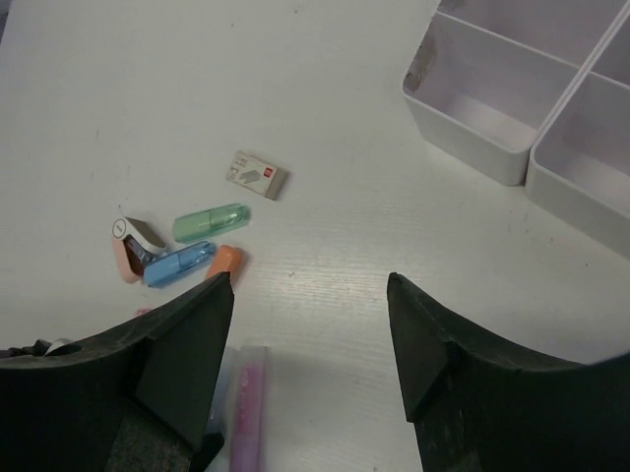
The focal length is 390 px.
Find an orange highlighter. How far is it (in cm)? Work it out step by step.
Position in the image: (228, 258)
Endpoints: (213, 260), (238, 269)
Size in pixels = √((238 - 213)² + (269 - 260)²) = 27 px
Actual size ≈ 2.5 cm
Distance from the camera = focal length × actual size / size in pixels = 390 × 2.5 / 27 = 36.1 cm
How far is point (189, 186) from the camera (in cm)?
41.1
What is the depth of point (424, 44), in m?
0.246
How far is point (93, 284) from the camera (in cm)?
44.3
